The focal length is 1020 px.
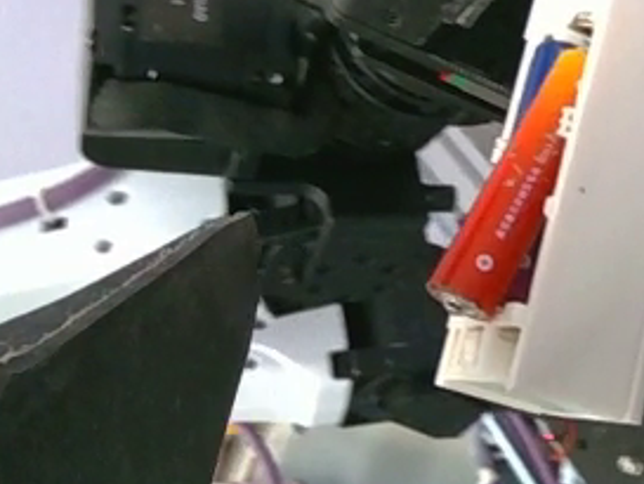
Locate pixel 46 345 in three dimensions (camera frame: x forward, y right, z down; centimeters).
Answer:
(10.3, -2.4, 0.9)

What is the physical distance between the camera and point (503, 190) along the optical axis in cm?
14.3

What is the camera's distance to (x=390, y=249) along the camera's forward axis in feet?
1.181

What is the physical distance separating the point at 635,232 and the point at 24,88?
63.6 cm

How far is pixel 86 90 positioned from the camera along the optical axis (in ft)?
0.968

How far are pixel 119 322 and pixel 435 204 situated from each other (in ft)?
0.845

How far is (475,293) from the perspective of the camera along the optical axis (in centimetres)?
14.1

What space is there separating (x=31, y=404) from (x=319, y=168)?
0.252 metres

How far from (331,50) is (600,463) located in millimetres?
319

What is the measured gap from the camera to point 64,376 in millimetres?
101

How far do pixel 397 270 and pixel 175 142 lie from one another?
10.3 centimetres

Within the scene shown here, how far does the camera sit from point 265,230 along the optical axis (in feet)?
1.159

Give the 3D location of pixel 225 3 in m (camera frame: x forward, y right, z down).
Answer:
(0.291, -0.026, -0.066)

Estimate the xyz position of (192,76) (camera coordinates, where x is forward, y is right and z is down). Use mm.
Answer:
(296, -34, -46)

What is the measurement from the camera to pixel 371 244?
13.94 inches

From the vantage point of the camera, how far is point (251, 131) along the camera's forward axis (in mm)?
310

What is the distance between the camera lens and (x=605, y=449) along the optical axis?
52.7 cm

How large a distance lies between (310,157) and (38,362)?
0.808ft
